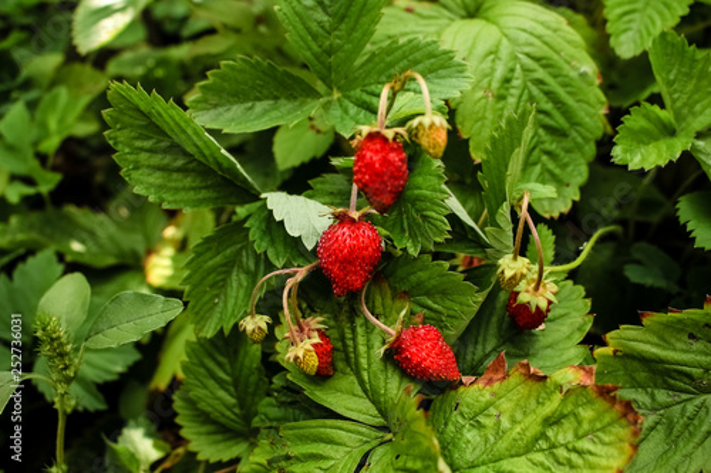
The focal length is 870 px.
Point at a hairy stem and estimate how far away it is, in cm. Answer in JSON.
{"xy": [585, 250], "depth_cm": 18.3}
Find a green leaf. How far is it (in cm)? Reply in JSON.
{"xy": [533, 423], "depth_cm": 14.4}
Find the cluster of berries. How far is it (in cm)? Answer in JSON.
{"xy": [363, 254], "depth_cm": 15.3}
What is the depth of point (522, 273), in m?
0.155
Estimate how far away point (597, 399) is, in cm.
14.3
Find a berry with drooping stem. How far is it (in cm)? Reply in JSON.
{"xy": [417, 348], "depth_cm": 15.2}
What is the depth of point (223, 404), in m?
0.182
